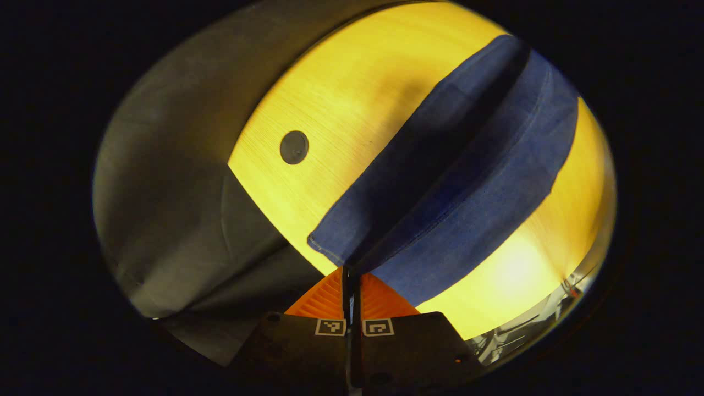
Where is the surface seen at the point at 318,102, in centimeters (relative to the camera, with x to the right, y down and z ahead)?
(-4.4, -14.5, 19.1)

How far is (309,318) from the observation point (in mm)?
65

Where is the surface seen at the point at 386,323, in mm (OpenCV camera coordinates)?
(16, 63, 61)

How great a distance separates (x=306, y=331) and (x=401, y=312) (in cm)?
5.3

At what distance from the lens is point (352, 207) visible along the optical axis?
0.208 m

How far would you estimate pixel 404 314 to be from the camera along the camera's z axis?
2.96 inches

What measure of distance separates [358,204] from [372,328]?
0.519 feet

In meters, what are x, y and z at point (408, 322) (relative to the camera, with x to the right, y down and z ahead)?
(0.026, 0.064, 0.061)

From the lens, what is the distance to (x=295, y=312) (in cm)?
7.5

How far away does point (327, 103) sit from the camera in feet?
0.618

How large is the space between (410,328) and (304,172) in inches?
8.58

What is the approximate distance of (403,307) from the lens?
0.273 feet

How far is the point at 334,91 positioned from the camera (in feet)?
0.592

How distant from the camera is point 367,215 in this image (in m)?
0.204

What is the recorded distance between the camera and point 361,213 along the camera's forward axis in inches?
8.10

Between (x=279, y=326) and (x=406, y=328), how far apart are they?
5.7 cm
